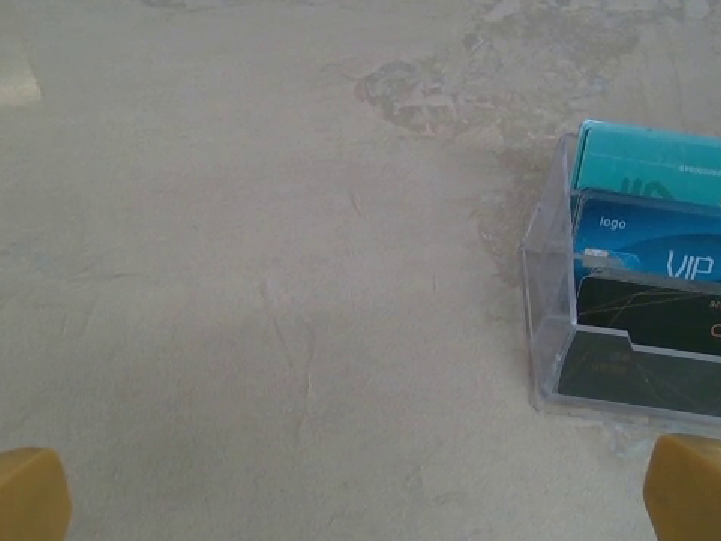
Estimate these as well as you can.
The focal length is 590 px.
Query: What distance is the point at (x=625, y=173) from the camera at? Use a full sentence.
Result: Relative to the camera, the point at (x=625, y=173) sits at a depth of 0.277 m.
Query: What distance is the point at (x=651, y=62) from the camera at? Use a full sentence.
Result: Relative to the camera, the point at (x=651, y=62) sits at a depth of 0.445 m.
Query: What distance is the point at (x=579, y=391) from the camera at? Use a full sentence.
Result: Relative to the camera, the point at (x=579, y=391) sits at a depth of 0.262 m.
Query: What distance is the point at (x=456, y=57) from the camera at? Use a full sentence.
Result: Relative to the camera, the point at (x=456, y=57) sits at a depth of 0.423 m.
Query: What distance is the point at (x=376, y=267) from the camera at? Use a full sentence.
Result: Relative to the camera, the point at (x=376, y=267) sits at a depth of 0.305 m.
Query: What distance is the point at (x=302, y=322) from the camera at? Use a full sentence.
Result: Relative to the camera, the point at (x=302, y=322) sits at a depth of 0.281 m.
